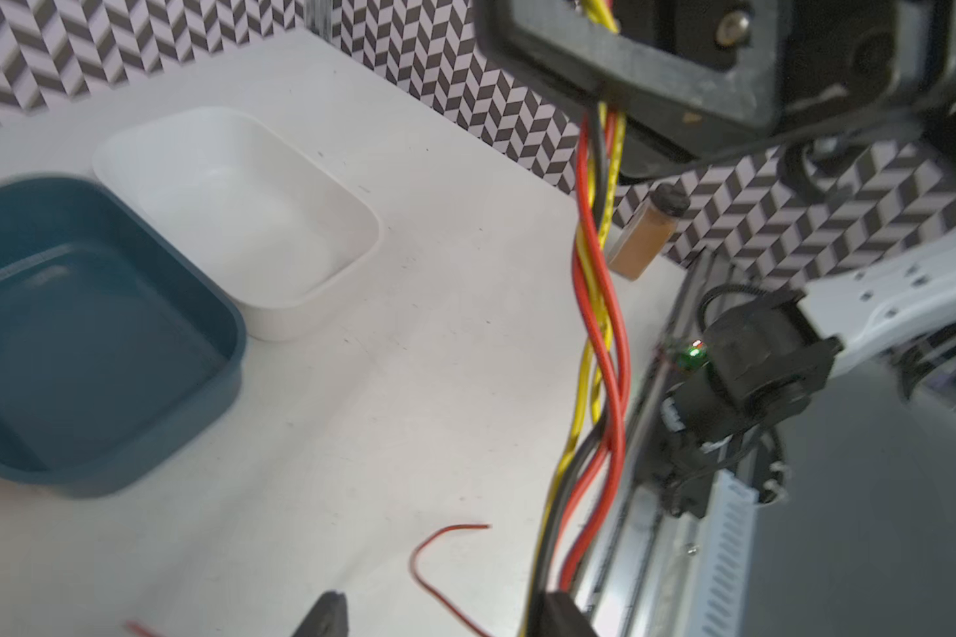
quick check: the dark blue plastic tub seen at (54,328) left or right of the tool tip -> left
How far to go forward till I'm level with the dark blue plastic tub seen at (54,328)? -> 11.5 inches
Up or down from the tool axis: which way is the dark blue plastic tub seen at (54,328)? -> down
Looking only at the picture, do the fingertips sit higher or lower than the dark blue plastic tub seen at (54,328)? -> lower
